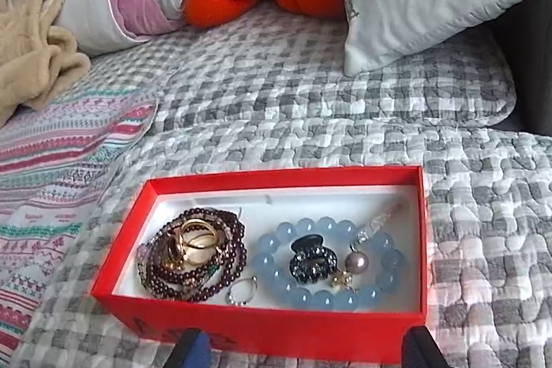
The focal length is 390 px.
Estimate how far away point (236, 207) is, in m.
0.25
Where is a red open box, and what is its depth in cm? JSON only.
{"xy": [282, 340], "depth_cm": 19.7}
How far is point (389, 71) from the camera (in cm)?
41.7
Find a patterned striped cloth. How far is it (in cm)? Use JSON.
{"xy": [20, 213], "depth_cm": 44.8}
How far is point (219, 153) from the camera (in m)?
0.35
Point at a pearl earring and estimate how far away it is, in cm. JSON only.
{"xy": [357, 265], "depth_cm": 19.4}
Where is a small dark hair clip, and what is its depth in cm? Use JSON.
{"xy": [311, 260], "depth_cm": 19.5}
